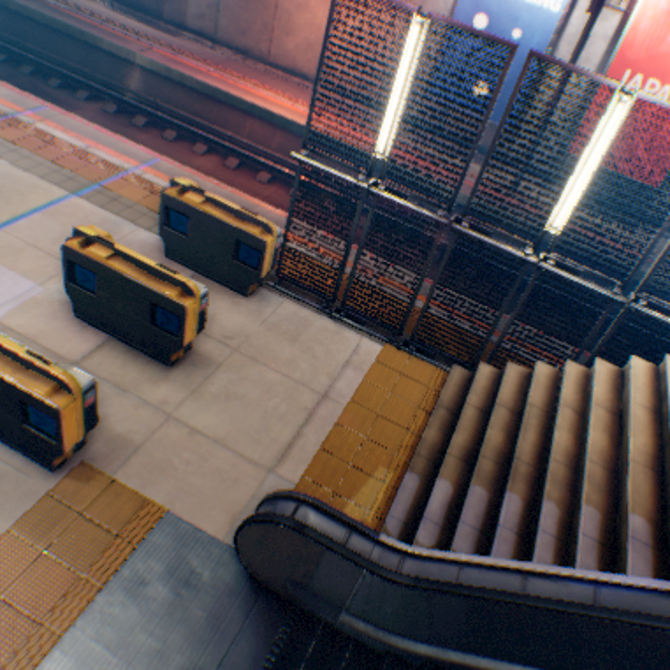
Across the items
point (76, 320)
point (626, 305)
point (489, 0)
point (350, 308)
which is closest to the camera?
point (626, 305)

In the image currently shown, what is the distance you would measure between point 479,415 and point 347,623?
11.0 feet

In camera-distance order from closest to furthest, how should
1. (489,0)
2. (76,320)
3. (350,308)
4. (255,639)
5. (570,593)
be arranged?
(570,593) < (255,639) < (76,320) < (350,308) < (489,0)

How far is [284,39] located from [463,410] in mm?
14230

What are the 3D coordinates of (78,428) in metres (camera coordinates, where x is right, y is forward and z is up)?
(-2.70, 6.25, -0.96)

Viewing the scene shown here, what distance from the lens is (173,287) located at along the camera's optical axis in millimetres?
7348

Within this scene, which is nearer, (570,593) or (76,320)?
(570,593)

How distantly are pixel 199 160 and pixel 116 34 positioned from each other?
19.5 feet

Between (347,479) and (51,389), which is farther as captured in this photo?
(347,479)

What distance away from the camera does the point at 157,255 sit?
975 centimetres

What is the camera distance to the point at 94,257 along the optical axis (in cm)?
748

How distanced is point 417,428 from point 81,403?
4.42 metres

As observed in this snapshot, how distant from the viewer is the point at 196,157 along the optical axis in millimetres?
15178

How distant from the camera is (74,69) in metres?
17.3

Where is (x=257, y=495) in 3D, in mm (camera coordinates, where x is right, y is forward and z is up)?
(-897, 6922, -1875)

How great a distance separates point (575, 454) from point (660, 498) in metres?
1.09

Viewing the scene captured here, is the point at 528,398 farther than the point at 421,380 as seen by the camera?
No

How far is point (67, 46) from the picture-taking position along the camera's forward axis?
1729 cm

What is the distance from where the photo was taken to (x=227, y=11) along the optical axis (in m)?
17.4

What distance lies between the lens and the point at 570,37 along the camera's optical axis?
13.8 metres

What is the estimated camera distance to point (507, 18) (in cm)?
1360

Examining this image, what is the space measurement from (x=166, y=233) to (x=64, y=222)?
1894mm

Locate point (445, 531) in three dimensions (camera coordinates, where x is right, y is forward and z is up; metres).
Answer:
(1.27, 6.48, -2.20)
